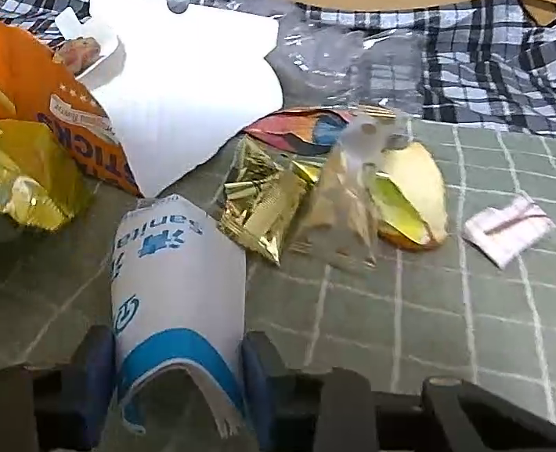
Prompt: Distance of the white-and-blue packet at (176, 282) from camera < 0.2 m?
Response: yes

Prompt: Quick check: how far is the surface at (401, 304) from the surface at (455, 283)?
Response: about 0.031 m

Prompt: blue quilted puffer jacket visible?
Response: no

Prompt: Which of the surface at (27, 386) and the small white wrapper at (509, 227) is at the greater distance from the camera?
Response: the small white wrapper at (509, 227)

